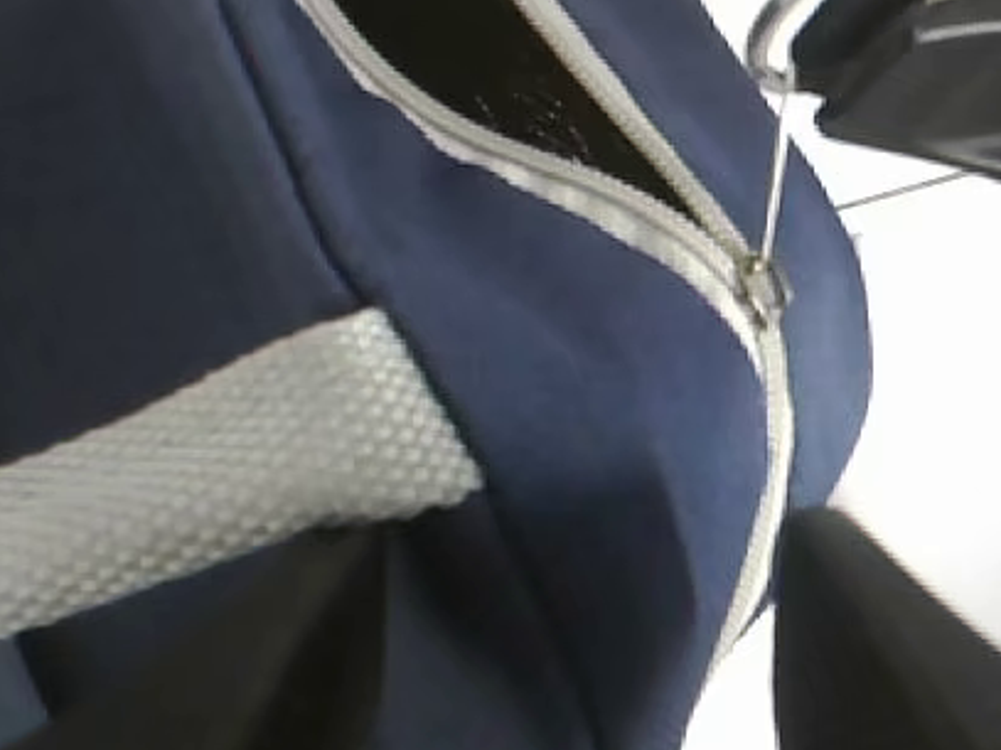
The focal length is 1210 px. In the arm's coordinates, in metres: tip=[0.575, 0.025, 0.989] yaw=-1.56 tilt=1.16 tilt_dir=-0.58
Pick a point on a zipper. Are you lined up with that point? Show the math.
Zipper: at (675, 237)
Where the gripper would land, going straight down: (595, 666)
Offset right in the image ≈ -0.007 m, ignoring height (the point only appears right of the landing spot because of the viewpoint)
Offset up in the image ≈ 0.041 m
Image right, in the arm's axes = (cos(yaw), sin(yaw)) = (cos(-1.56), sin(-1.56)) = (0.011, -1.000)
Image up, in the arm's axes = (-sin(yaw), cos(yaw)) = (1.000, 0.011)
Move = offset right * image right + offset up * image up = -0.007 * (0.011, -1.000) + 0.041 * (1.000, 0.011) = (0.041, 0.007) m
Target = tip + move = (0.575, 0.025) + (0.041, 0.007) = (0.616, 0.032) m
Distance to move = sqrt(0.041^2 + 0.007^2) = 0.042 m
Lined up (within 0.02 m)? 0.042 >= 0.02, so no
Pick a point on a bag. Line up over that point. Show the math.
Bag: at (276, 138)
Where the gripper would land, going straight down: (595, 666)
Offset right in the image ≈ -0.042 m
Offset up in the image ≈ 0.042 m
Image right, in the arm's axes = (cos(yaw), sin(yaw)) = (cos(-1.56), sin(-1.56)) = (0.011, -1.000)
Image up, in the arm's axes = (-sin(yaw), cos(yaw)) = (1.000, 0.011)
Move = offset right * image right + offset up * image up = -0.042 * (0.011, -1.000) + 0.042 * (1.000, 0.011) = (0.042, 0.042) m
Target = tip + move = (0.575, 0.025) + (0.042, 0.042) = (0.617, 0.067) m
Distance to move = sqrt(0.042^2 + 0.042^2) = 0.059 m
Lined up before moving (within 0.02 m)? 0.059 >= 0.02, so no
